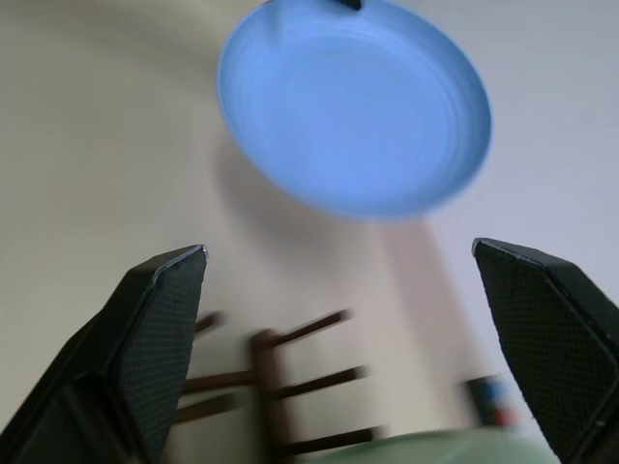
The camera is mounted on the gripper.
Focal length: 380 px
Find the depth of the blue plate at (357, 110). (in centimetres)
29.3cm.
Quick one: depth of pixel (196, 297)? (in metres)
0.093m.
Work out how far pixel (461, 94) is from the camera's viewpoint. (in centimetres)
30.1cm.
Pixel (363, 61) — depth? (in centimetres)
31.1cm.
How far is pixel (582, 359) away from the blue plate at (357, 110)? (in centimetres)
25.7cm.
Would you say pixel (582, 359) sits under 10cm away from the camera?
Yep.
